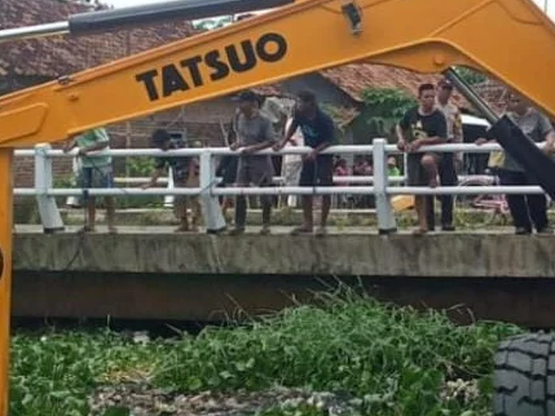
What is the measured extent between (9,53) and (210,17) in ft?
84.5

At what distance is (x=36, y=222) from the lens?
702 inches

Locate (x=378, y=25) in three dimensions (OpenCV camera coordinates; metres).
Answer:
(0.45, -0.81, 6.70)

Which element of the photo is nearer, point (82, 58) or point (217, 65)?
point (217, 65)

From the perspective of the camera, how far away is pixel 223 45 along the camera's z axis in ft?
22.0

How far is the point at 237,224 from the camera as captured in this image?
48.9 ft

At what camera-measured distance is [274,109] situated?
18.6 m

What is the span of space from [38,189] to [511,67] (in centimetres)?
924

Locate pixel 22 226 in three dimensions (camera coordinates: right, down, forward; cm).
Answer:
(-278, 21, 1669)

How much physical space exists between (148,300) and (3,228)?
339 inches

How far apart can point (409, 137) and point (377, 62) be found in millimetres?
8202

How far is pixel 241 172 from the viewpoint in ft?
49.9

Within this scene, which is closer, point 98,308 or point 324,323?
point 324,323

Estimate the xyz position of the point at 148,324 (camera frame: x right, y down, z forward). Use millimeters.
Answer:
(-1319, 1199, 15429)

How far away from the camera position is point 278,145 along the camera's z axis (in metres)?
15.3

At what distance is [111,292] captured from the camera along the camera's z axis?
1543 centimetres

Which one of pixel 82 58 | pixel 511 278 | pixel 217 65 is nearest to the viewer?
pixel 217 65

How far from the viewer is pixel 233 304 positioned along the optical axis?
14734 millimetres

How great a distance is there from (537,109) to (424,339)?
427cm

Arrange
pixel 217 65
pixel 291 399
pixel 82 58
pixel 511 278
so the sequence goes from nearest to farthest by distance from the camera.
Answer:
pixel 217 65 < pixel 291 399 < pixel 511 278 < pixel 82 58

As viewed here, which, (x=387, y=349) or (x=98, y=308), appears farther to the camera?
(x=98, y=308)

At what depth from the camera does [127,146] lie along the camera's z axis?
109 feet

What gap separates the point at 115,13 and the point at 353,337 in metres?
4.81
